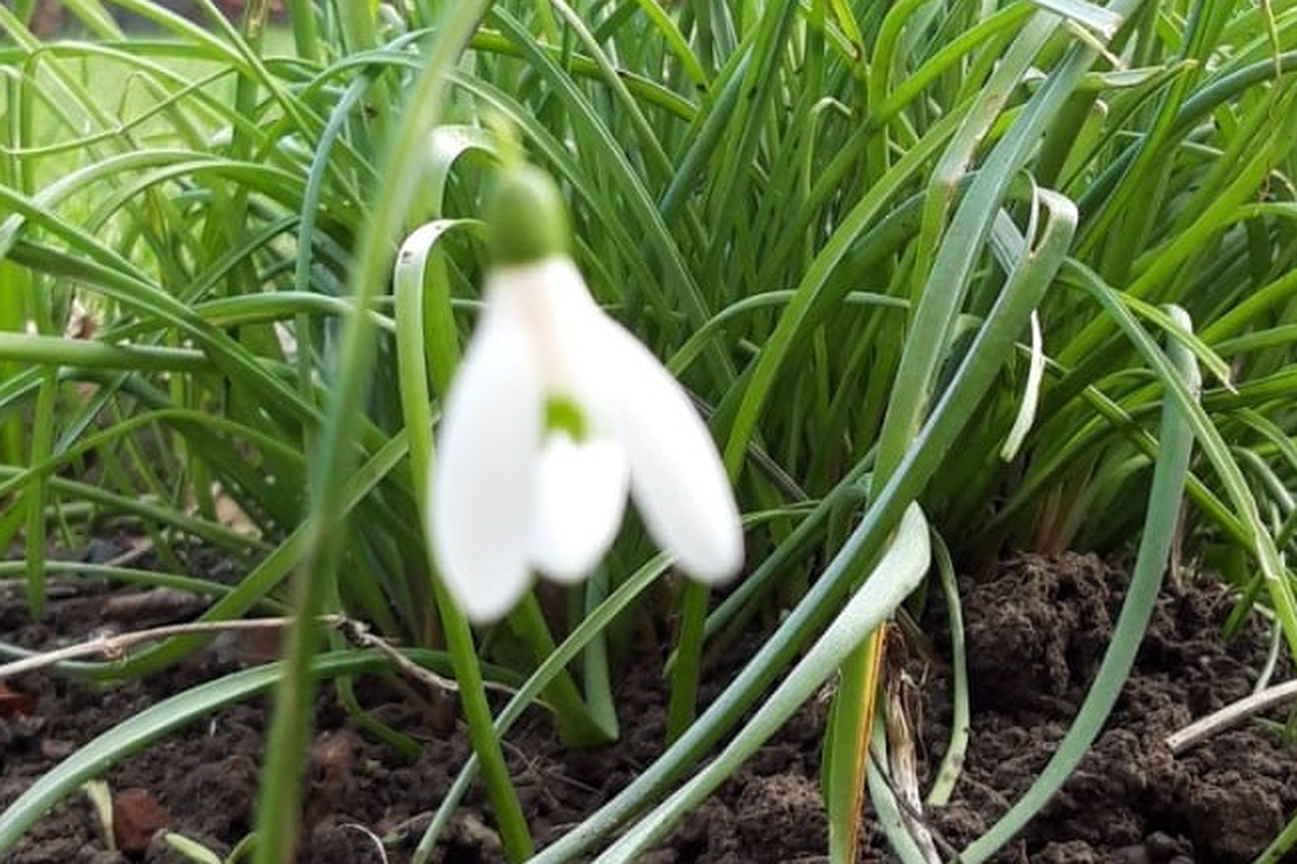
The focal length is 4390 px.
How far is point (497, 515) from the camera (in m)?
0.312
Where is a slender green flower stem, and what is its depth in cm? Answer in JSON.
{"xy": [290, 791], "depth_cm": 31.3}
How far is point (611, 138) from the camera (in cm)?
67.5
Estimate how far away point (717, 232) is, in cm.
68.2
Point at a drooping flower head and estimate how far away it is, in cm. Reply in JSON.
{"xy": [563, 428], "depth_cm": 32.1}
